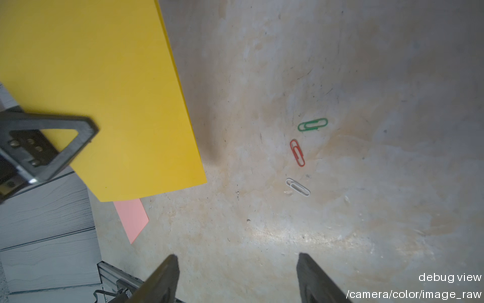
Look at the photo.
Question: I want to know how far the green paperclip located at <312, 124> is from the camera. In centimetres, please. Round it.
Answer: Around 17 centimetres

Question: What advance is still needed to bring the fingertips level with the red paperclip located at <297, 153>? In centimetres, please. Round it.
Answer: Around 10 centimetres

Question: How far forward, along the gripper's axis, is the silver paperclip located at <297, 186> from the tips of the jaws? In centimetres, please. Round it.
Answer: Around 9 centimetres

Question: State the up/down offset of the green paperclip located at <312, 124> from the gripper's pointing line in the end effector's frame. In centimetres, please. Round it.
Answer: Up by 4 centimetres

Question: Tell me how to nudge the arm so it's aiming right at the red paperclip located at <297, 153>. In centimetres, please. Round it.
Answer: Right by 6 centimetres, up by 1 centimetre

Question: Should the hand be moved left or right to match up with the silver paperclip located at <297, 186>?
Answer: Right

